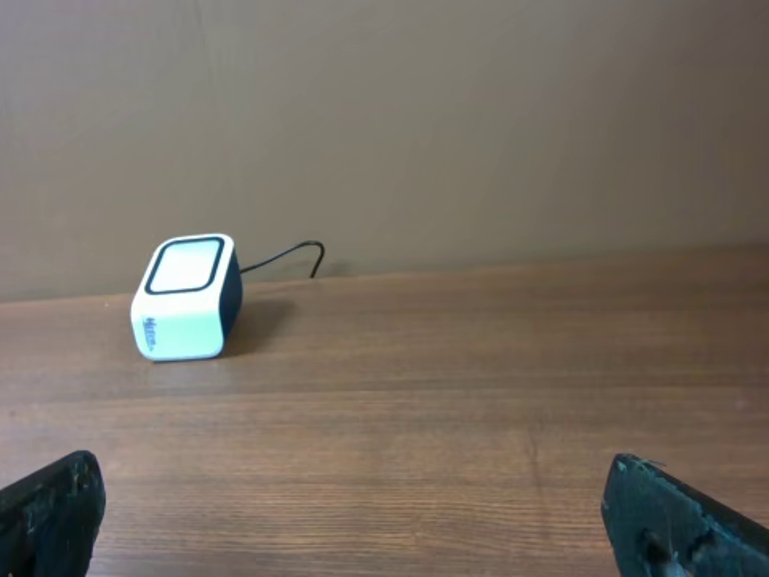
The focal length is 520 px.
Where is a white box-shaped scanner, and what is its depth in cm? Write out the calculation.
Location: (186, 305)
Edges: (135, 297), (241, 297)
Span in pixels = 241 - 135 = 106 px
True span ≈ 10.1 cm
Depth = focal length · true span / span in pixels = 520 · 10.1 / 106 = 49.5 cm
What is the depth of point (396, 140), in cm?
58.5
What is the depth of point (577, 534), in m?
0.285
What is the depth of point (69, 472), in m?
0.084
